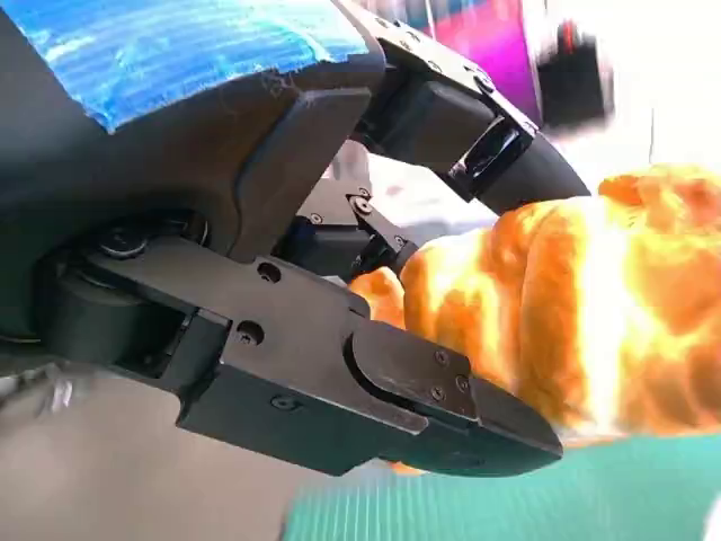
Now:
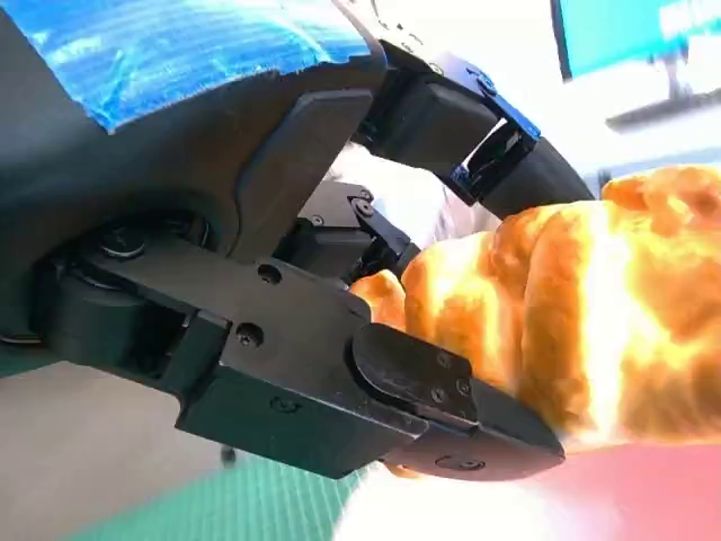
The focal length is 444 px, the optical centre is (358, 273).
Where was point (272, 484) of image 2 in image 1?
[492, 502]
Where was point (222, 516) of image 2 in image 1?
[444, 524]
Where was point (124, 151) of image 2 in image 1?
on the gripper
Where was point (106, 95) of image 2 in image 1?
moved
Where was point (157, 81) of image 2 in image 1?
moved
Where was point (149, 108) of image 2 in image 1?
moved
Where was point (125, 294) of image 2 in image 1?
on the gripper
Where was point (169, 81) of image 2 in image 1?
moved
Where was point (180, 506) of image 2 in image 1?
[398, 504]
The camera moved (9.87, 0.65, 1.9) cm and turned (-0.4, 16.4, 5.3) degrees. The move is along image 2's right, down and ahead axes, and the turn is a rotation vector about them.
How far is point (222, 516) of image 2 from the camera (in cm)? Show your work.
Same point in image 1: (444, 524)
Lens distortion: small
With the camera's turn undone = (444, 524) rotated by (0.4, -16.4, -5.3) degrees = (338, 512)
Parallax in x = 338 − 222 = 116 px
Pixels from centre = 338 − 358 = -20 px
Depth = (focal length × move right − pixels from centre × move ahead) / parallax = (444 × 9.87 − (-20) × 1.9) / 116 = (4382.28 − (-38)) / 116 = 4420.28 / 116 = 38.1 cm
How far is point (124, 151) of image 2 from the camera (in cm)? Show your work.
Same point in image 1: it moves with the camera, so can't triangulate
Depth ≈ 5.2 cm
